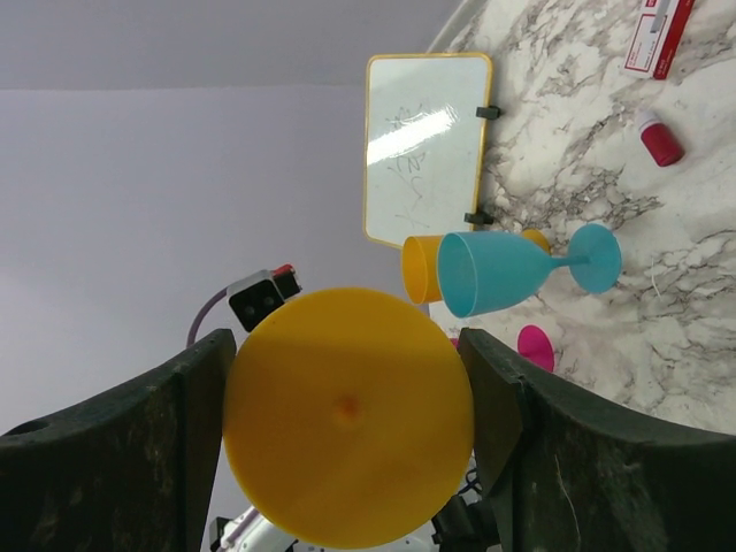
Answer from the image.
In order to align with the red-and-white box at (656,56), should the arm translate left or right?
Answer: Right.
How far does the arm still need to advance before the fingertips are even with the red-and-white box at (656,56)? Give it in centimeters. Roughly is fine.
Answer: 30 centimetres.
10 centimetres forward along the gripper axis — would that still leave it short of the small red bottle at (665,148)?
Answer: Yes.
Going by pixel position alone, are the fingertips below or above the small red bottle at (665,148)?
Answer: Below.
